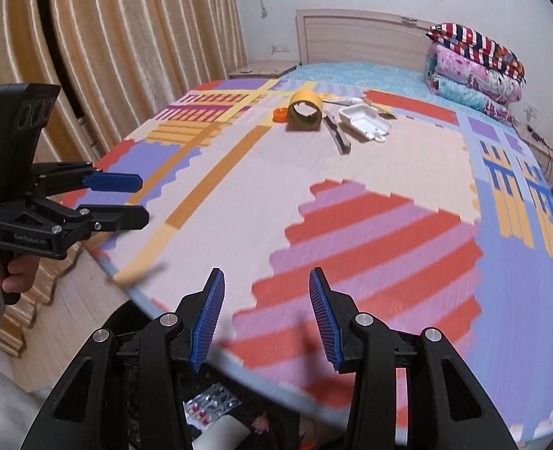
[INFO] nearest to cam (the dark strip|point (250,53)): the dark strip
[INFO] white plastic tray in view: Y
